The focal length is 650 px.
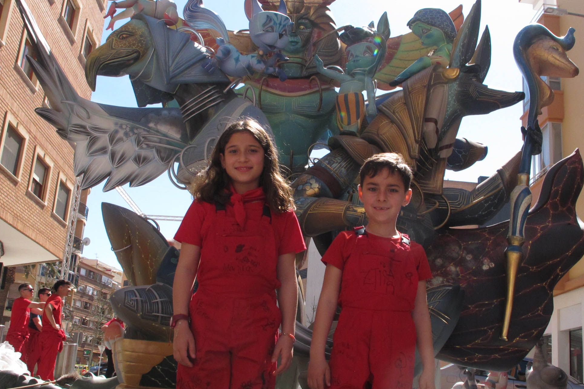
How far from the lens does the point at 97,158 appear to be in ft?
15.4

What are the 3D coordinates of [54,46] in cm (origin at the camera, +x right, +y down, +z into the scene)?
(-565, -351, 1562)

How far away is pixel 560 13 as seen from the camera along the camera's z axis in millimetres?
15230

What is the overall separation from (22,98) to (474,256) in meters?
14.0

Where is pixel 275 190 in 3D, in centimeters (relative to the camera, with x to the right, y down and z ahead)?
(-6, -2, 247)

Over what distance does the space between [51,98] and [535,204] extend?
11.5 ft

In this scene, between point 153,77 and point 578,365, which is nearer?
point 153,77

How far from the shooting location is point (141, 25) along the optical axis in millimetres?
4816

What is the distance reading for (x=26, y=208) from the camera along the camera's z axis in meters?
16.2

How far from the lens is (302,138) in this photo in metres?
4.92

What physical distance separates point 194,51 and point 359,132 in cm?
134

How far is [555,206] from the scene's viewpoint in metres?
4.34

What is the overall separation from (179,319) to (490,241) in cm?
278

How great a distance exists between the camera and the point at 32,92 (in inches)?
639

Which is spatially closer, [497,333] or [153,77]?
[497,333]

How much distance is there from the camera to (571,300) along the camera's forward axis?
18.0m

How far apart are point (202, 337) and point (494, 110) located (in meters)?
3.01

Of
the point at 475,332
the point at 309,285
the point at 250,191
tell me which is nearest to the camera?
the point at 250,191

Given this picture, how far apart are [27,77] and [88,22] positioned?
3.53 m

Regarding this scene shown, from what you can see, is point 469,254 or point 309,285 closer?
point 469,254

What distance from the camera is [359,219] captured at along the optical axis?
4.08 m

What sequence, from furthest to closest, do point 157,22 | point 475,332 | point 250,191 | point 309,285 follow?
point 309,285
point 157,22
point 475,332
point 250,191

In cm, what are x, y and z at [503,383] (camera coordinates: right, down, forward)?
(302, 269, 907)
